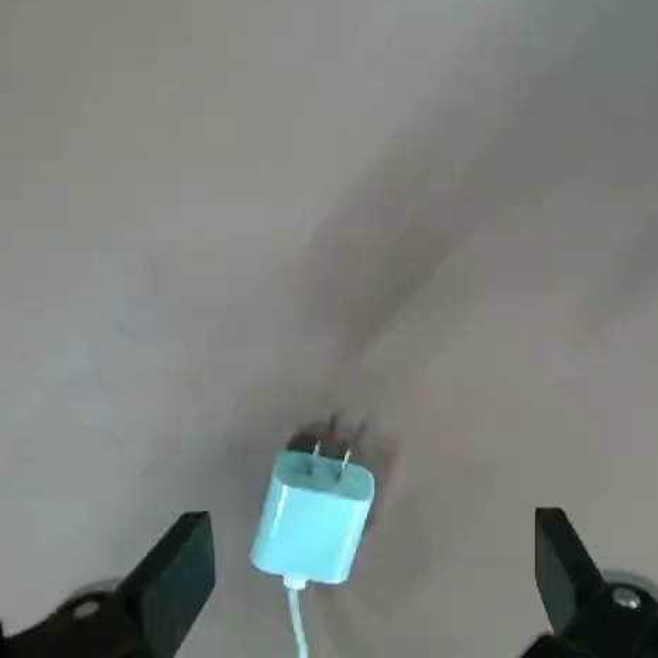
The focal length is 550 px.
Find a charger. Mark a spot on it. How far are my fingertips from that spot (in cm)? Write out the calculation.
Where the fingertips would meet: pixel (378, 513), depth ≈ 15.6 cm
Charger: pixel (319, 496), depth ≈ 21.7 cm
Forward = object depth − fingertip depth = 21.7 − 15.6 = 6.1 cm
Right of the fingertips ≈ -2.7 cm
Down from the fingertips ≈ 1.5 cm
Total distance = √(forward² + right² + down²) = √(6.1² + (-2.7)² + 1.5²) = 6.8 cm
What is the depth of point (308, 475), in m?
0.23
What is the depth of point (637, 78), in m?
0.20
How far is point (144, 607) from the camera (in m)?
0.10
